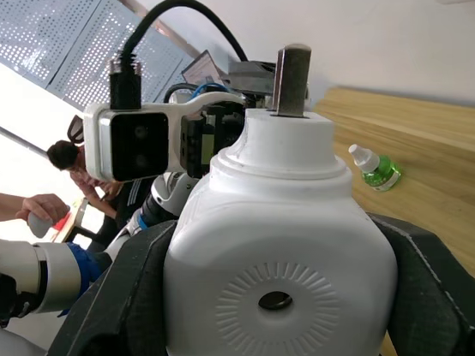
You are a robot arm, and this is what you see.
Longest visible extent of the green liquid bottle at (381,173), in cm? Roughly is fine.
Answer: 8
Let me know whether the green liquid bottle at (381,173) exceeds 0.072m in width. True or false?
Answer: false
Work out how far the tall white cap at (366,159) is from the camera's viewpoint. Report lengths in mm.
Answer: 422
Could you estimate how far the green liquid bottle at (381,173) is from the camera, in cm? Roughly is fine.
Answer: 43
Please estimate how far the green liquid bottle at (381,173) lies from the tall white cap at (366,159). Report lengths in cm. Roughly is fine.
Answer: 3
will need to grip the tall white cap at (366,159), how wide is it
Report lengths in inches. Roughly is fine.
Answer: 1
